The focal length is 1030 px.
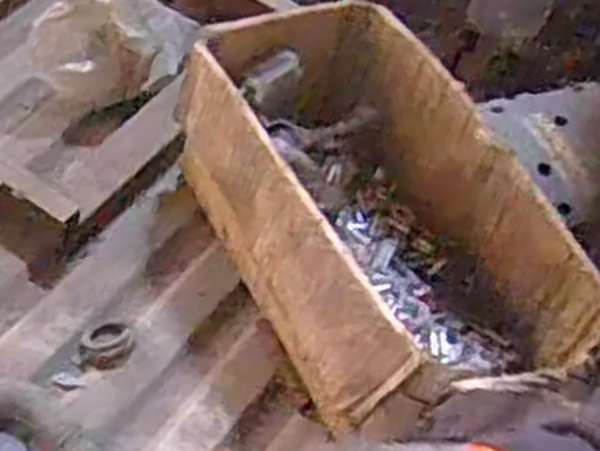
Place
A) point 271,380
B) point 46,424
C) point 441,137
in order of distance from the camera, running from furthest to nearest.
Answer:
1. point 441,137
2. point 271,380
3. point 46,424

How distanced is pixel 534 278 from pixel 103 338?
0.393 m

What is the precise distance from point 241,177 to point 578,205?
13.66 inches

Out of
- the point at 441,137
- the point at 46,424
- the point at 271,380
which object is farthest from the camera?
the point at 441,137

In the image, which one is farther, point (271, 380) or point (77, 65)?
point (77, 65)

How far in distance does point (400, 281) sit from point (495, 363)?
12.0 centimetres

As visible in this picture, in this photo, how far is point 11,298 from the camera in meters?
0.969

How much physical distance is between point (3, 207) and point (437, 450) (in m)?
0.678

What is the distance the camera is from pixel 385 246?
1021mm

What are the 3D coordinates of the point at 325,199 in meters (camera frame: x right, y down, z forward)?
(0.024, -0.025, 1.014)

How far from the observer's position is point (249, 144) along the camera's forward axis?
86.4 cm

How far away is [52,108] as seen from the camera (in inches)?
42.50

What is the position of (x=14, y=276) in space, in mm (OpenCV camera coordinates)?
(-276, 50, 975)

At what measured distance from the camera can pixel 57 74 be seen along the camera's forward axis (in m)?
1.062

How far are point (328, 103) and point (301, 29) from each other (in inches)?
3.23

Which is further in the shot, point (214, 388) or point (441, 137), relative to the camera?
point (441, 137)

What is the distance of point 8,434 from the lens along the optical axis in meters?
0.843

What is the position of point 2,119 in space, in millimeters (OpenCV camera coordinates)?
(-323, -116, 1087)

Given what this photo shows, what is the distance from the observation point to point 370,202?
1.036 meters

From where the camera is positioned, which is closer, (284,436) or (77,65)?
(284,436)

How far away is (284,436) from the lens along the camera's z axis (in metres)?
0.904

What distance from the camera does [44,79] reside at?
3.493ft

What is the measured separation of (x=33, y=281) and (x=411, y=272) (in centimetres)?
36.5
